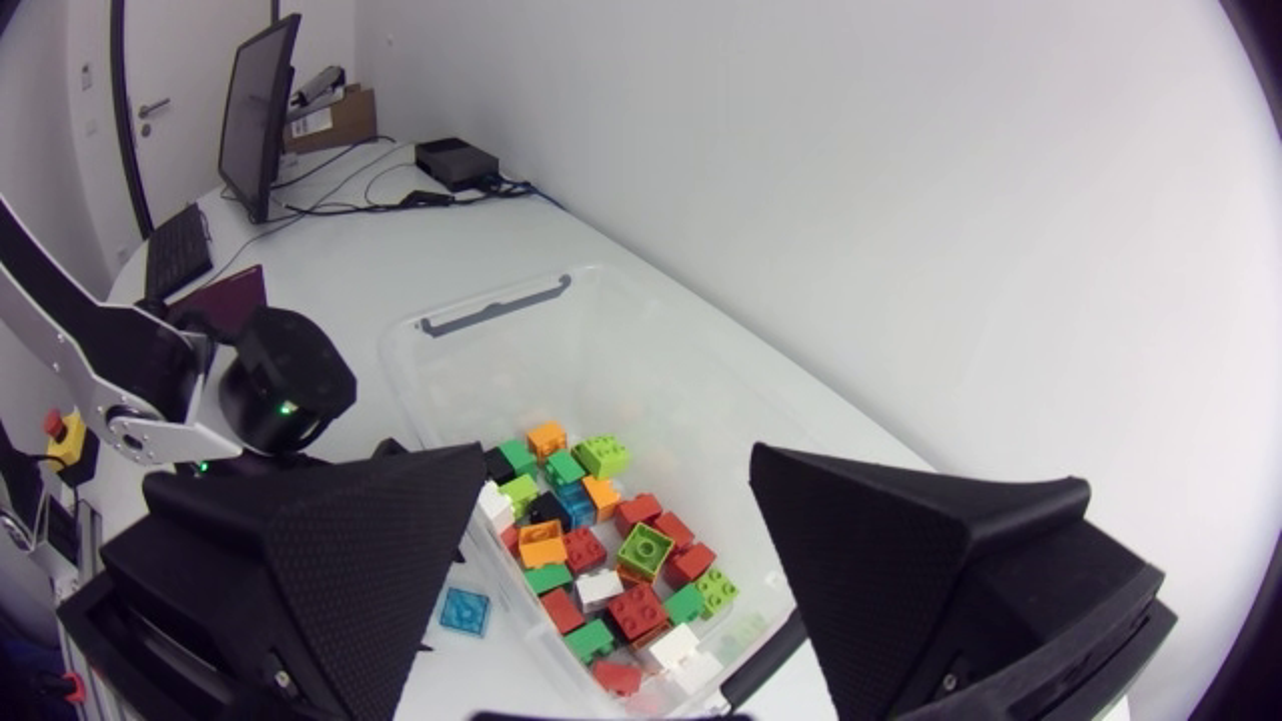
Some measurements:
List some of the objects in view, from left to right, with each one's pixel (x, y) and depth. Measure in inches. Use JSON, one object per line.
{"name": "brown cardboard box", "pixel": [353, 117], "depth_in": 65.5}
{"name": "blue toy brick", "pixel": [463, 611], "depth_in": 10.8}
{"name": "green toy brick", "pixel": [515, 451], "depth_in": 14.8}
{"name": "green toy brick", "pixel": [541, 579], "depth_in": 11.5}
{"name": "orange toy brick", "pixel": [541, 543], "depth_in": 11.6}
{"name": "orange toy brick", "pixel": [543, 441], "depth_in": 15.3}
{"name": "red toy brick", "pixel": [557, 603], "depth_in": 10.9}
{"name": "green toy brick", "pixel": [561, 467], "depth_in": 14.6}
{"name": "clear plastic bin", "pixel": [585, 349], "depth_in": 15.2}
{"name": "orange toy brick", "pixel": [585, 551], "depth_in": 12.8}
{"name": "green toy brick", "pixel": [591, 639], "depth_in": 10.2}
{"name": "green toy brick", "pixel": [603, 455], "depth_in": 14.4}
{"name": "red toy brick", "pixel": [635, 611], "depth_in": 10.5}
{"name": "orange toy brick", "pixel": [644, 507], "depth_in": 13.8}
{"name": "green toy brick", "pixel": [646, 549], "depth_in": 12.3}
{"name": "red toy brick", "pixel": [680, 569], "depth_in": 12.2}
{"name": "green toy brick", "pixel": [684, 605], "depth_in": 11.3}
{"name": "green toy brick", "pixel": [714, 585], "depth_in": 12.2}

